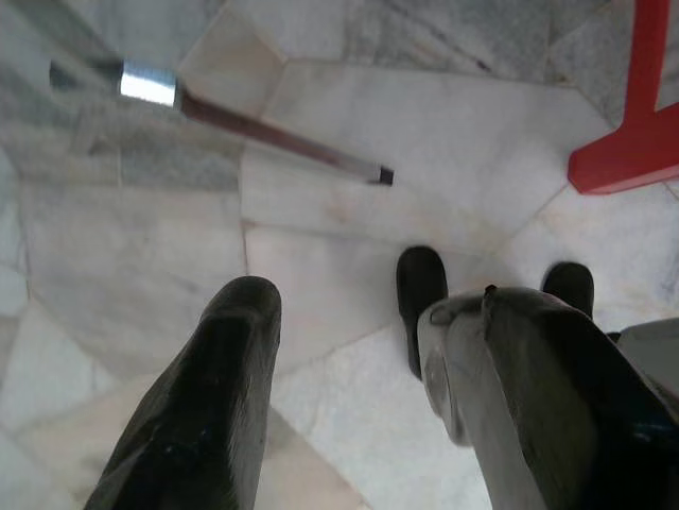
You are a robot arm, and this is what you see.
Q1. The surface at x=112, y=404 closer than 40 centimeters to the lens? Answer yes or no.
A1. No

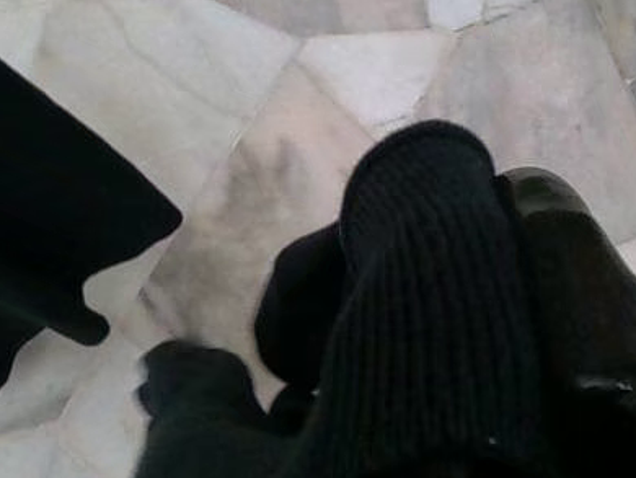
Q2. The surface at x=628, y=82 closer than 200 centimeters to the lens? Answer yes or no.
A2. Yes

